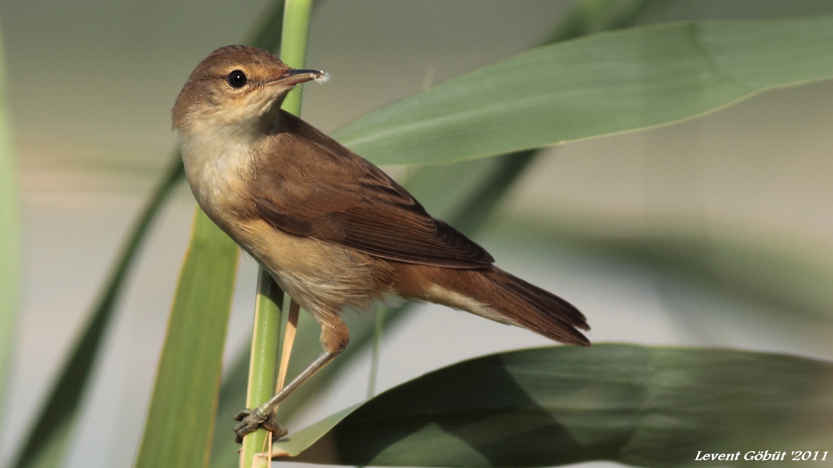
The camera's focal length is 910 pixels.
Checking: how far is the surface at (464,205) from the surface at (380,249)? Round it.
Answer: 1 inch
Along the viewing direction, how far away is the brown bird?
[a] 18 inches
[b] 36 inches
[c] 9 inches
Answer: [c] 9 inches
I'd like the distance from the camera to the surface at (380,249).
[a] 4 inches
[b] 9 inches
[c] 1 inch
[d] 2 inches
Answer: [b] 9 inches
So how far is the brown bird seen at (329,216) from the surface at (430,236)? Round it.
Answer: 1 inch
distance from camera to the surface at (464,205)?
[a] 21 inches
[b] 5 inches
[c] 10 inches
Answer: [c] 10 inches
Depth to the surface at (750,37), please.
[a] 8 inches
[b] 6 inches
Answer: [a] 8 inches
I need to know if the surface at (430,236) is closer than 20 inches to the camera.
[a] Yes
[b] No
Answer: [a] Yes
